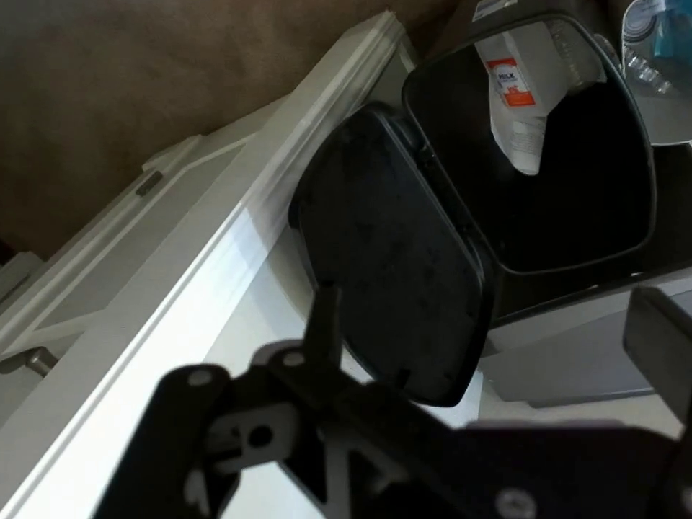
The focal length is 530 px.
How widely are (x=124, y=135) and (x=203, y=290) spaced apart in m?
1.323

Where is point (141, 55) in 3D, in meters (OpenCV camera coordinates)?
(-0.553, -0.557, 1.490)

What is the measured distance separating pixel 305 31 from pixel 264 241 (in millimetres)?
838

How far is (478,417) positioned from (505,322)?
0.903ft

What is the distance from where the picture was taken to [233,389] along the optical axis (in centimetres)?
11.3

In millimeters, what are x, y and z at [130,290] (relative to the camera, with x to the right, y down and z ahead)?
(-239, 35, 611)

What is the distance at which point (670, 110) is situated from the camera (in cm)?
97.9

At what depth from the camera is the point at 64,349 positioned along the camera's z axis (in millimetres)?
753

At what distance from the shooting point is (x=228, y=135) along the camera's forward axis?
4.625 feet

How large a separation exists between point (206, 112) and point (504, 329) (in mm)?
1089

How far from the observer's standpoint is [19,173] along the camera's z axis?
1.968 metres

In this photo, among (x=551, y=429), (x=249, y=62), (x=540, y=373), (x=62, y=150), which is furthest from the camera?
(x=62, y=150)

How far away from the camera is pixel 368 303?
2.267 ft

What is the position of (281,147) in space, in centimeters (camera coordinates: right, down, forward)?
(-8.9, -15.7, 75.0)

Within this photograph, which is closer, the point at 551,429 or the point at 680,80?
the point at 551,429

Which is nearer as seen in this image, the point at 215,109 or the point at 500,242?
the point at 500,242

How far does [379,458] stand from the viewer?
83 mm

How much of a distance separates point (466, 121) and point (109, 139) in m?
1.281

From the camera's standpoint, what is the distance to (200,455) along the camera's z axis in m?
0.089

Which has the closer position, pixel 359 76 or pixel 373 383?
pixel 373 383

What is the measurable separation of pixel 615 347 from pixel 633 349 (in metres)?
0.762

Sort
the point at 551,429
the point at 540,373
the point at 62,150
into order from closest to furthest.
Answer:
the point at 551,429 < the point at 540,373 < the point at 62,150

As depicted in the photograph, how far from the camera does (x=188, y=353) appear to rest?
0.527 m
